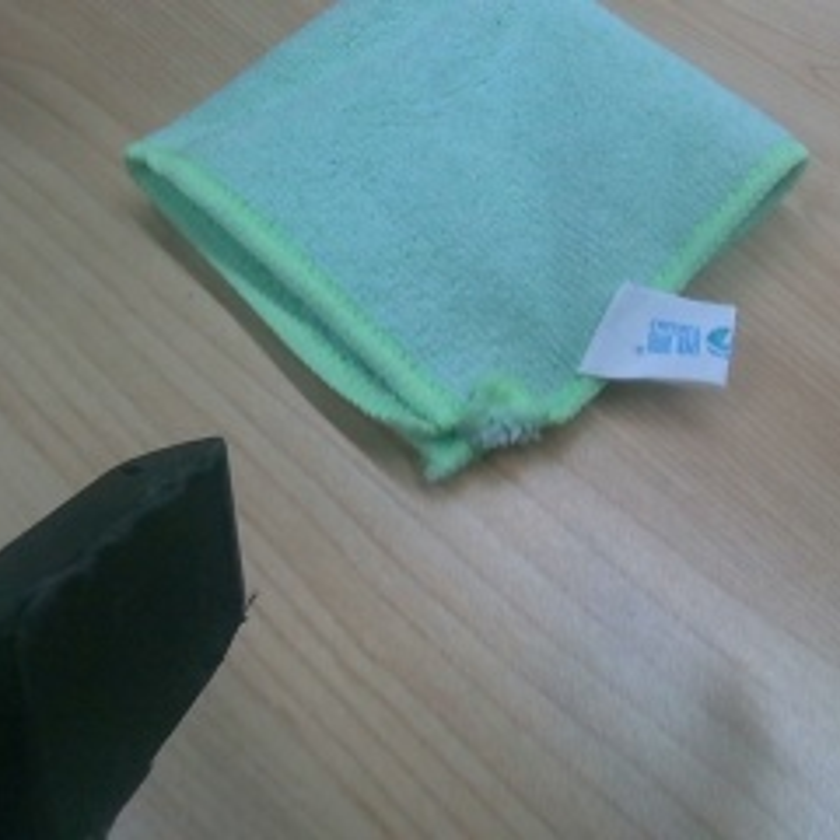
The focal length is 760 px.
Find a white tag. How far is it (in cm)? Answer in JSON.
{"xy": [666, 334], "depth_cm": 16.1}
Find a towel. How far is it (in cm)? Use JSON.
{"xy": [470, 162], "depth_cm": 18.0}
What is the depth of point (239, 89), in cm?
20.0
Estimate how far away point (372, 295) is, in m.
0.167
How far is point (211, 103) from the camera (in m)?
0.202
